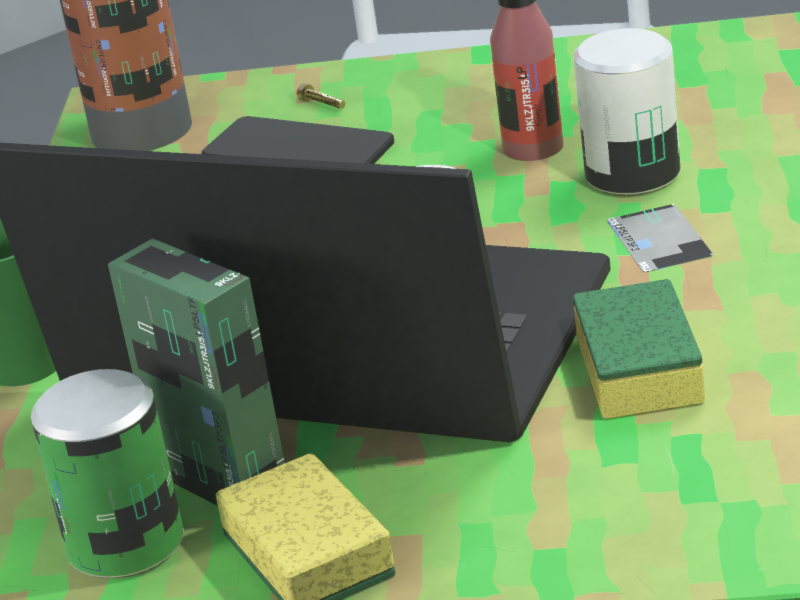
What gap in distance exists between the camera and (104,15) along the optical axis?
1765 millimetres

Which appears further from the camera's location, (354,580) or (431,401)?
(431,401)

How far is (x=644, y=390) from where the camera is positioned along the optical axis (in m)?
1.391

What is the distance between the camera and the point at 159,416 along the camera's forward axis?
1.374 metres

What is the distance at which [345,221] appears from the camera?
1.313 meters

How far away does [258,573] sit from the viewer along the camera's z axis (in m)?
1.304

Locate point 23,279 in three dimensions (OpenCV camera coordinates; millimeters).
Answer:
(-252, -14, 1445)

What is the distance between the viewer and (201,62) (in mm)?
4178

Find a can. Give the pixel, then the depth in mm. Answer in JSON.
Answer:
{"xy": [627, 111], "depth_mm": 1612}

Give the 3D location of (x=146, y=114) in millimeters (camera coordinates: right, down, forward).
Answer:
(-213, -156, 1814)

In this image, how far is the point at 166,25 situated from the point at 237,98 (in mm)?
121

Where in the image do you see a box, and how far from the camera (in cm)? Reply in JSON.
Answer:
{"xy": [199, 365], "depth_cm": 130.9}

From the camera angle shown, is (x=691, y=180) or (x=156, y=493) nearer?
(x=156, y=493)

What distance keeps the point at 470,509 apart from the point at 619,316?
0.612 ft

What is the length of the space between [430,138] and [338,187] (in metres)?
0.493

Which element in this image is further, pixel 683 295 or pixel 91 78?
pixel 91 78

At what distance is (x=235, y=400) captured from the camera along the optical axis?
1316 mm

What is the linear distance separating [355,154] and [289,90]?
6.60 inches

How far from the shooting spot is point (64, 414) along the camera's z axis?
1.285m
